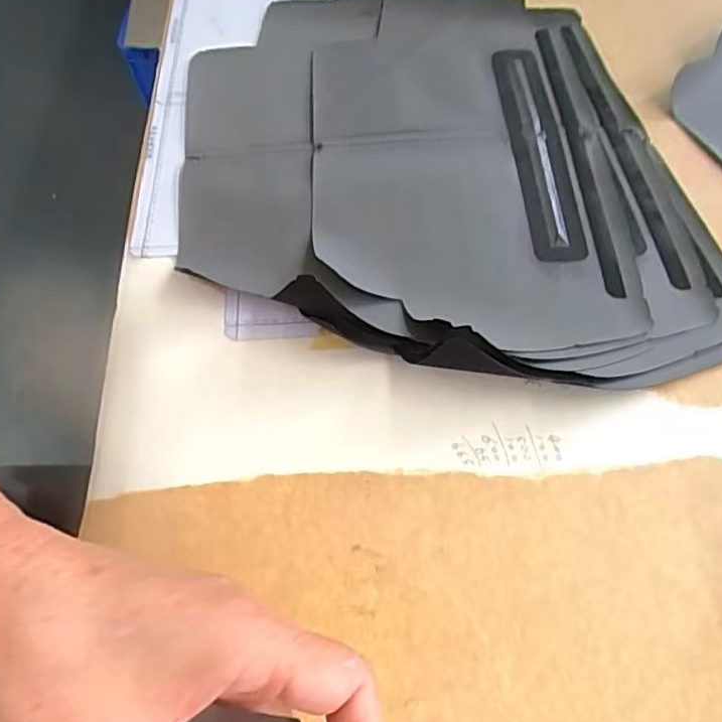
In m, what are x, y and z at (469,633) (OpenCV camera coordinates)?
(0.044, 0.111, 0.251)

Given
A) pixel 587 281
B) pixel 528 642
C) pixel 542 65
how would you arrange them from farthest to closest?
pixel 542 65 > pixel 587 281 > pixel 528 642

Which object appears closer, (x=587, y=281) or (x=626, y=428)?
(x=626, y=428)

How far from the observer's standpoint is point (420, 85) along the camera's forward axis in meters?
0.388

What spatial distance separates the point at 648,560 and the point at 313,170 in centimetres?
26.9

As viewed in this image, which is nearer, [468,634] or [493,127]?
[468,634]

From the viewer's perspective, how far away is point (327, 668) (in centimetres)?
19.0

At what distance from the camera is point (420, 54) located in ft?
1.338

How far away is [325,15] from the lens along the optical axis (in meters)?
0.440

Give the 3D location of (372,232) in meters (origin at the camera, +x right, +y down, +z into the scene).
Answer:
(0.006, -0.070, 0.334)

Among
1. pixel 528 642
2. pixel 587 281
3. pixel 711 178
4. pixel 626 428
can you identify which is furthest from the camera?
pixel 711 178

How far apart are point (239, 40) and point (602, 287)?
0.976 feet

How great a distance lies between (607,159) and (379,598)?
28.3 centimetres

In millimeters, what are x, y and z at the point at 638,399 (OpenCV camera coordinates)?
(134, 19, 298)

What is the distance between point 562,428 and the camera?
29.1cm

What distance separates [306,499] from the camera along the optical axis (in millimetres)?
276

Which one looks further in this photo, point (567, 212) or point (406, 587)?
point (567, 212)

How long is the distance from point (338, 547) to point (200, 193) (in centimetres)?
21.8

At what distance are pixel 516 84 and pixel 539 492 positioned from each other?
26.6 centimetres

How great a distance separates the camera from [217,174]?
37.0cm

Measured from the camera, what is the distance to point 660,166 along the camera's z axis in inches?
14.49

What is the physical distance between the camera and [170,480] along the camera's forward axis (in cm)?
28.1

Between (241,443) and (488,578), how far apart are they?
0.409 feet
